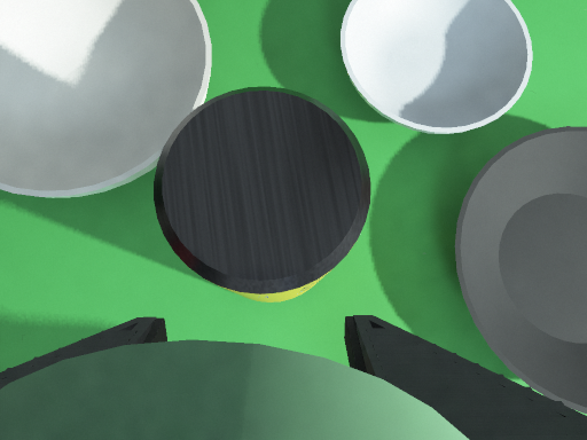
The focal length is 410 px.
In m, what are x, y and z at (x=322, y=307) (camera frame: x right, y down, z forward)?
(0.017, 0.050, 0.234)

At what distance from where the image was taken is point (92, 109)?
25.3 centimetres

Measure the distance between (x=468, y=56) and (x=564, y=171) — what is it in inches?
3.74

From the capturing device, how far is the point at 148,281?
0.234 m

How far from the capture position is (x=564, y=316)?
9.14 inches

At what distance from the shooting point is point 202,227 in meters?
0.130

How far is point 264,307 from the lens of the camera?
0.233 metres

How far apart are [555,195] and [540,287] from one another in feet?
0.191

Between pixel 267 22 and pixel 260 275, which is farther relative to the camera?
pixel 267 22

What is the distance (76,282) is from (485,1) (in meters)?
0.304

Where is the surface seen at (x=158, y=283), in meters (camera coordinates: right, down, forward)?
(-0.078, 0.037, 0.234)

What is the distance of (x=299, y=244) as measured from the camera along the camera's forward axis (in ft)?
0.427

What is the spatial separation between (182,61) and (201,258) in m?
0.167

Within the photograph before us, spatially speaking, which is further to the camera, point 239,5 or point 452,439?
point 239,5

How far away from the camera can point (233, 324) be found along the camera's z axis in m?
0.230

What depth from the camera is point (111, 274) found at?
23.5 cm
